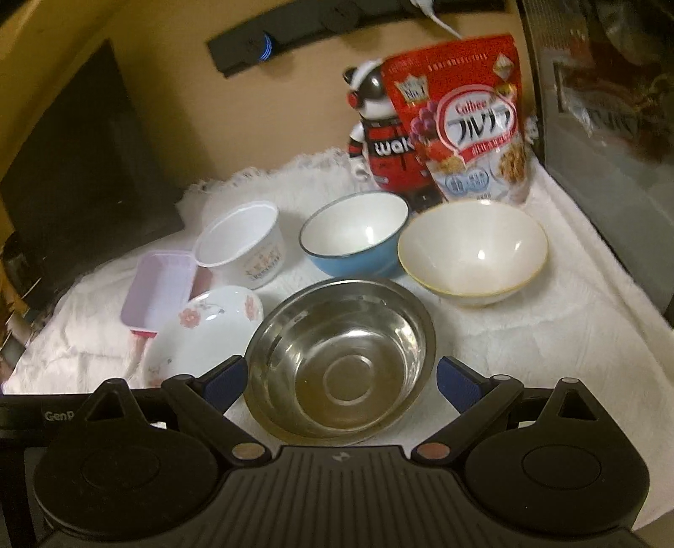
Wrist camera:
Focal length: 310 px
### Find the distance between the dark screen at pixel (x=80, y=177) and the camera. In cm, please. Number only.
46.4

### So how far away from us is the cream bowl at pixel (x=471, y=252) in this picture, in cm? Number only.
33.2

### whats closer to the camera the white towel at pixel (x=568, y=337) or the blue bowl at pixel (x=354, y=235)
white towel

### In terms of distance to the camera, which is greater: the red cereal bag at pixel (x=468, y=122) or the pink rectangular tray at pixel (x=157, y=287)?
pink rectangular tray

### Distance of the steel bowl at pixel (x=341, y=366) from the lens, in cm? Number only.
30.1

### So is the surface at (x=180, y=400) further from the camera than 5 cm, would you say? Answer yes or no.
yes

